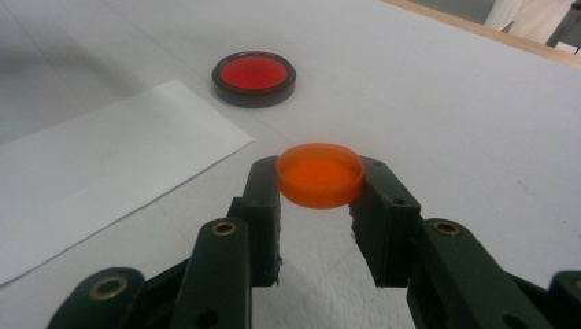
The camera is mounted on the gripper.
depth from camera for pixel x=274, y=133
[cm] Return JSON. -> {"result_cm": 21.3}
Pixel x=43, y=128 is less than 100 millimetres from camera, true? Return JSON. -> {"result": false}
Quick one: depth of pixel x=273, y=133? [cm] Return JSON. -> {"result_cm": 21.3}
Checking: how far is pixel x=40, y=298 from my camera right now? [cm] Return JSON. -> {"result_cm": 13.1}
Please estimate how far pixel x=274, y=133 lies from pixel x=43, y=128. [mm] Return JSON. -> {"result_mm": 162}
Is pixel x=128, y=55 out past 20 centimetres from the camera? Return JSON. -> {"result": true}
